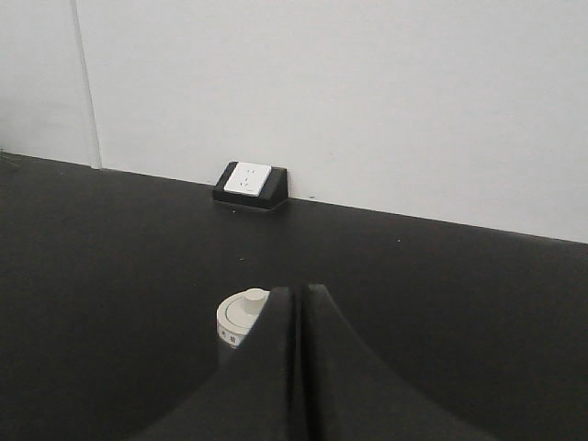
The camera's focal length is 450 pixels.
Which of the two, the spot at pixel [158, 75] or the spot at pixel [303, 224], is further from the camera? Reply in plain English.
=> That would be the spot at pixel [158, 75].
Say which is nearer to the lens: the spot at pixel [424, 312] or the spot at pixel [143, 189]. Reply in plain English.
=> Closer: the spot at pixel [424, 312]
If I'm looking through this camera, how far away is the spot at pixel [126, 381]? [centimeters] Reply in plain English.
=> Estimated at 50 cm.
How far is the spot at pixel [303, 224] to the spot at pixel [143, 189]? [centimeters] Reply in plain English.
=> Around 43 cm.
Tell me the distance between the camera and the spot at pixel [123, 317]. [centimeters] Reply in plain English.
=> 61 cm or so.
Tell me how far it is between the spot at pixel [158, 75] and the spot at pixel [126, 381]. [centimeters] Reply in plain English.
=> They're about 78 cm apart.
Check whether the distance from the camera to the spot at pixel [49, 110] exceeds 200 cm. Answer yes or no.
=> No
